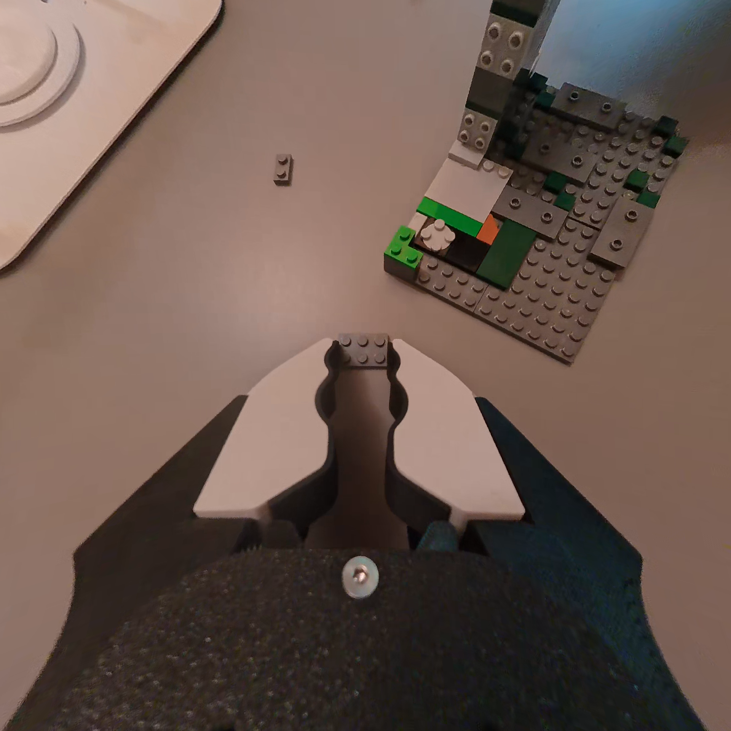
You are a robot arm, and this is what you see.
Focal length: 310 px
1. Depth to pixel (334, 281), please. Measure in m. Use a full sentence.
From where the picture was taken, pixel (334, 281) is about 0.155 meters away.
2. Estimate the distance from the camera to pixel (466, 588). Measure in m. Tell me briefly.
Pixel (466, 588) appears at a camera distance of 0.048 meters.
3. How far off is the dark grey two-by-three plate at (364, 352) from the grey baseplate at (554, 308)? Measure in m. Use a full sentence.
The segment joining the grey baseplate at (554, 308) and the dark grey two-by-three plate at (364, 352) has a length of 0.091 meters.
